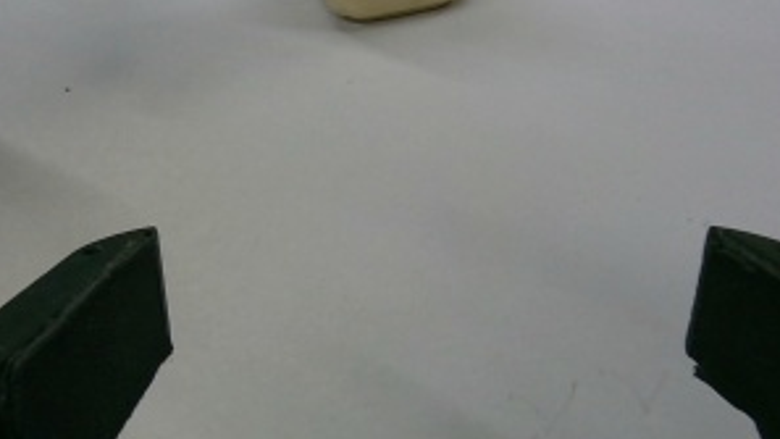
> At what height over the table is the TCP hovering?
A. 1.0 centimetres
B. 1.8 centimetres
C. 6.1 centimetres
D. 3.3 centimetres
C. 6.1 centimetres
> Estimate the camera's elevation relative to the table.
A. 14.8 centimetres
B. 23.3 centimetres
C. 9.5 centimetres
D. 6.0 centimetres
A. 14.8 centimetres
